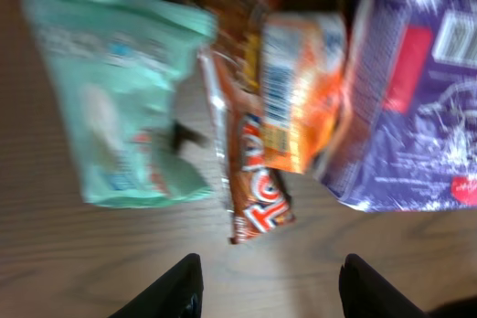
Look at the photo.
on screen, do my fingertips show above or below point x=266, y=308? In the 2D image, the fingertips are above point x=266, y=308.
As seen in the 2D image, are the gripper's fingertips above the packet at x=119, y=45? No.
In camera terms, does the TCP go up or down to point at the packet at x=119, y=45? The gripper, to aim squarely at the packet at x=119, y=45, must move in the image up.
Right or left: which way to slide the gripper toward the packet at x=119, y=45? The side of the gripper that the packet at x=119, y=45 is on is the left.
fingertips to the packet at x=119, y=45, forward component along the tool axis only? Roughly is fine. Ignoring sideways offset, the packet at x=119, y=45 is ahead of the fingertips along the approach axis by 6 centimetres.
